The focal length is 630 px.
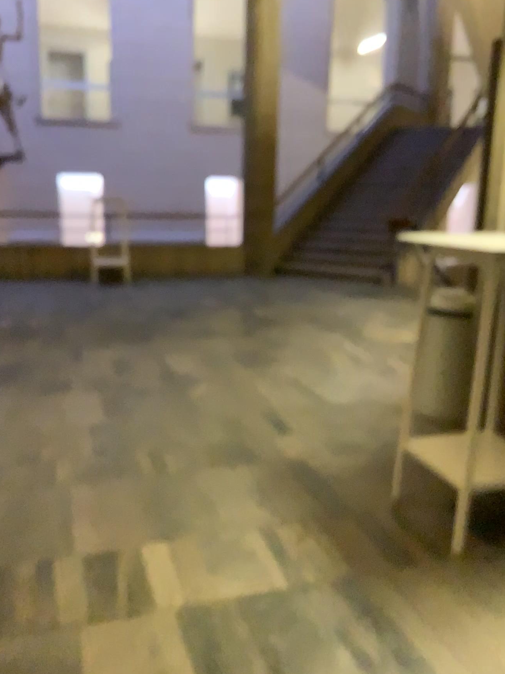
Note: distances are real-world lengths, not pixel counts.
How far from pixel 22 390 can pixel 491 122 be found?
10.7 feet

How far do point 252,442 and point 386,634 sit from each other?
1.63m

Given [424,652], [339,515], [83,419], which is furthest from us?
[83,419]

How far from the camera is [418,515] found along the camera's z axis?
275 centimetres

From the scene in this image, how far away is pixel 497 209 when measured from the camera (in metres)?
2.95

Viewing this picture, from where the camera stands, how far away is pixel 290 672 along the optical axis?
72.2 inches

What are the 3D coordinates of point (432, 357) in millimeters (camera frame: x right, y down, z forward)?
(1067, 126, 3755)

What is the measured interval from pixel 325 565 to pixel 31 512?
1267 millimetres

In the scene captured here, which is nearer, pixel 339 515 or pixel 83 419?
pixel 339 515

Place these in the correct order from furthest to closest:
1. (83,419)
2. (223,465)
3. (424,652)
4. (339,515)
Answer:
(83,419), (223,465), (339,515), (424,652)

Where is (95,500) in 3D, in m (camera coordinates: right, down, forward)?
(-0.70, 0.73, 2.82)

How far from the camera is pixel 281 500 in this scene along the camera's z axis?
2874mm

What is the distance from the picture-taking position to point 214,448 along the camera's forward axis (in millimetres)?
3443

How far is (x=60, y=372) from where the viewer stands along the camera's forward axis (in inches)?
183

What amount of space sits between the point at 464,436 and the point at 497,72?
165cm

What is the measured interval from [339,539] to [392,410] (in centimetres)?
168

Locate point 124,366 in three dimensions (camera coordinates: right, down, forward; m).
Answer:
(-0.98, 0.23, 4.81)

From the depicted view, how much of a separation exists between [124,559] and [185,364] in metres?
2.63

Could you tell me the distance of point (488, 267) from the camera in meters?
2.34

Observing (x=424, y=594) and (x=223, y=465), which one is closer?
(x=424, y=594)

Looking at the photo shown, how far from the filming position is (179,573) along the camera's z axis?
2296 mm

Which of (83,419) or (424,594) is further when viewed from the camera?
(83,419)

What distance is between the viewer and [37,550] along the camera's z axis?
2415 millimetres
